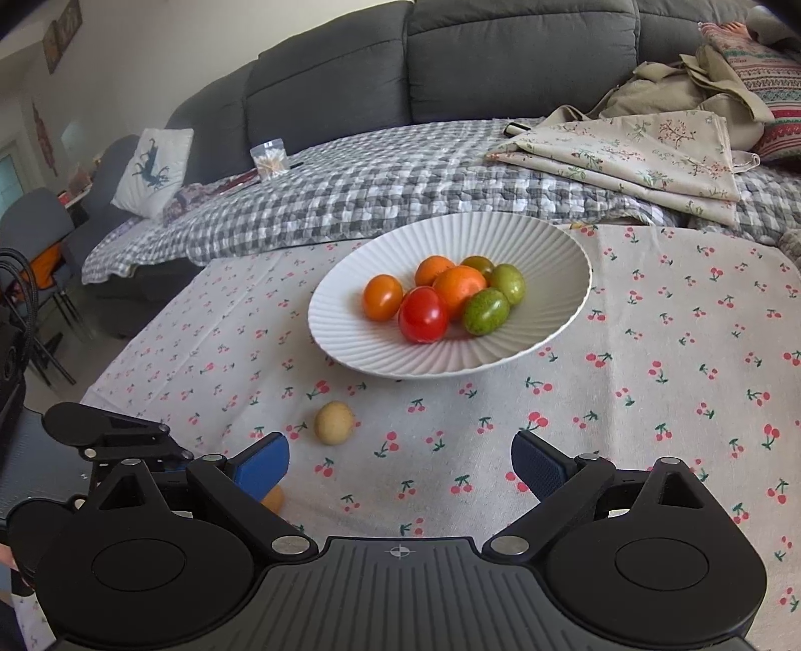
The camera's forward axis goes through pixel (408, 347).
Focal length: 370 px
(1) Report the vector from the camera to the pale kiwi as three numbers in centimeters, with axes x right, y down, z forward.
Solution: (-4.1, 4.6, 21.9)
